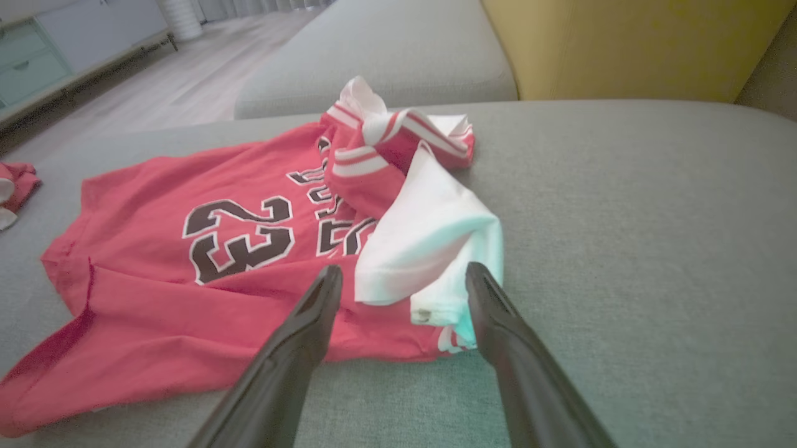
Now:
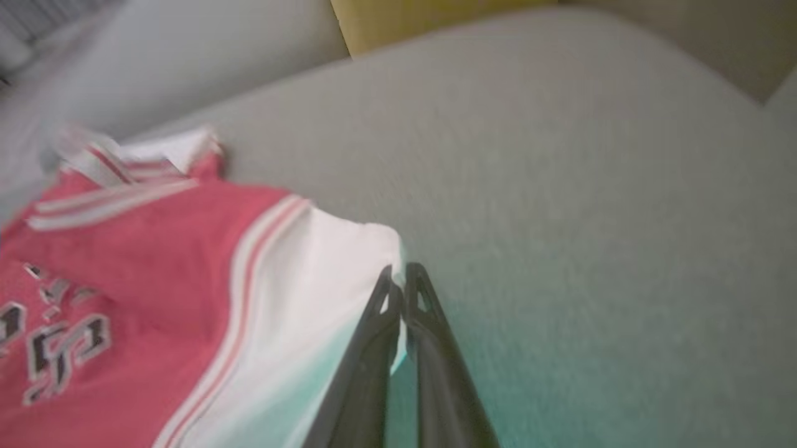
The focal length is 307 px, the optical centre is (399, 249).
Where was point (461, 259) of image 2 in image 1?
[714, 270]
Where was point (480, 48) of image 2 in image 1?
[694, 120]
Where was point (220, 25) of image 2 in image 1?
[423, 49]
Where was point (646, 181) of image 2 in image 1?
out of view
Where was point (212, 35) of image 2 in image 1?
[416, 54]
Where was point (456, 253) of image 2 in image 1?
[710, 264]
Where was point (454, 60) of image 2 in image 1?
[671, 122]
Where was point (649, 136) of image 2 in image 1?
out of view
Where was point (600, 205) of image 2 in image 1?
out of view
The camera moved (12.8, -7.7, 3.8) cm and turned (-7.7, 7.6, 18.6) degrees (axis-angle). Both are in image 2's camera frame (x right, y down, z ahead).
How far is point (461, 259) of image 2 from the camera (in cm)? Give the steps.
Match in image 1: (714, 270)
Lens distortion: too large to triangulate
Estimated depth: about 16.5 cm
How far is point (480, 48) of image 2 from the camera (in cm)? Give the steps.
Match in image 1: (694, 120)
Lens distortion: too large to triangulate
Estimated depth: about 27.5 cm
